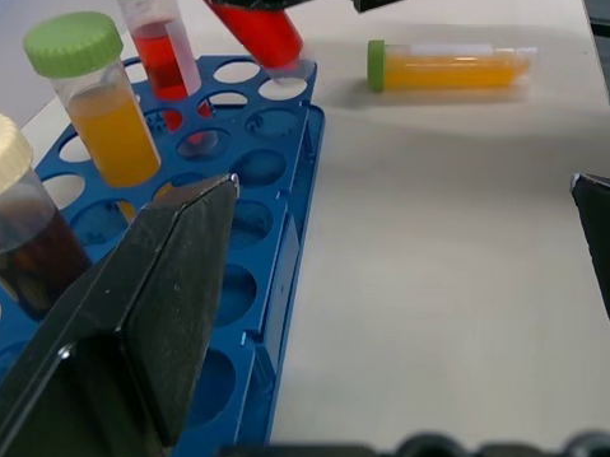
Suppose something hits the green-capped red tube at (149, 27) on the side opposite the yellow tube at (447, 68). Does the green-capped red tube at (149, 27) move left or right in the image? Right
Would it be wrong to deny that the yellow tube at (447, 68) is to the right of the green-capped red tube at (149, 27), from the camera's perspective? Yes
